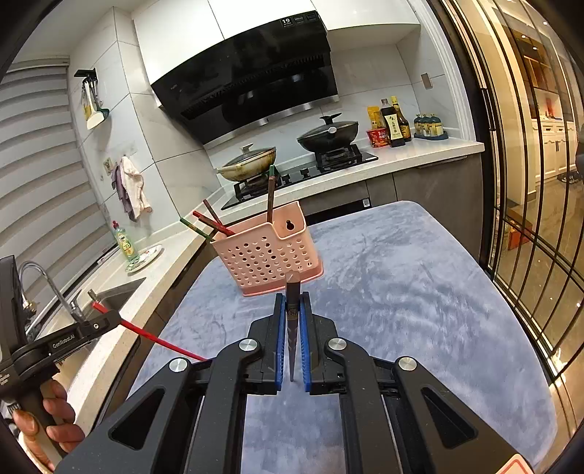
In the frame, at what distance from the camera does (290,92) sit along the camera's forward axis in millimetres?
1043

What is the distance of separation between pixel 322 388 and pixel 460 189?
110.4 centimetres

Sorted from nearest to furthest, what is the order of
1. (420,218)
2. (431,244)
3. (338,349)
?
(338,349) → (431,244) → (420,218)

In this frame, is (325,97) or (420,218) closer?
(420,218)

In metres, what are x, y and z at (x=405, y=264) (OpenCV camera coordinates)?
(0.201, 0.034, 0.371)

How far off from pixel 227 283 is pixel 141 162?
2.474ft

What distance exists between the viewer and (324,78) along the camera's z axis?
0.976 meters

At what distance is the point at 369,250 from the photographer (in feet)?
1.475

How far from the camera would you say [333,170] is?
2.995 ft

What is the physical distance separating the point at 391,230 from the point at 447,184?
0.609 m

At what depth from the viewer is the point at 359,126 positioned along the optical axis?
3.999ft

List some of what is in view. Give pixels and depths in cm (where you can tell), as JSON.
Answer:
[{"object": "dark brown chopstick", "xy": [293, 288], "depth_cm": 11.5}, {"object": "countertop", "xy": [109, 346]}]

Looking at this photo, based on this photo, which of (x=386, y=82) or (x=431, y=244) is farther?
(x=386, y=82)

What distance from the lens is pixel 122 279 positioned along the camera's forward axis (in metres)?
0.726

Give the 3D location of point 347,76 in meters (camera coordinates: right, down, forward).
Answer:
(0.328, -1.029, 1.065)

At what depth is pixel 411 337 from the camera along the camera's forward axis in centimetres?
24.7

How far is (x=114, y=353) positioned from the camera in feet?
1.089

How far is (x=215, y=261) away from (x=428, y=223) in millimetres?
623
